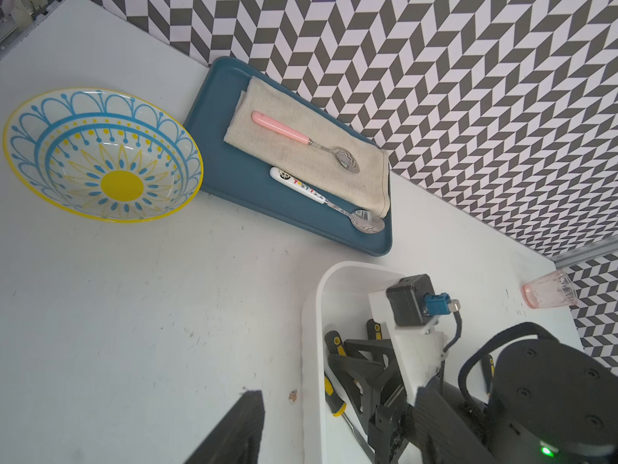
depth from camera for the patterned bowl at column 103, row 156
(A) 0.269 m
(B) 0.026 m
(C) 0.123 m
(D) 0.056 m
A
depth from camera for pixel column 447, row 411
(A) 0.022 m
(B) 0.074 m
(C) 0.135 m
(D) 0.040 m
B
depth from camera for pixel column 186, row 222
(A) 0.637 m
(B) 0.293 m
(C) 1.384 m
B
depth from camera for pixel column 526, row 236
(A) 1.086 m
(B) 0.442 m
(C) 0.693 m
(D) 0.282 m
C
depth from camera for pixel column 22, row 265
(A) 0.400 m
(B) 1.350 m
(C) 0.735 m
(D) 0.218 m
D
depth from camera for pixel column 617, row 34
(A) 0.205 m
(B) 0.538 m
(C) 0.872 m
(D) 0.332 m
D
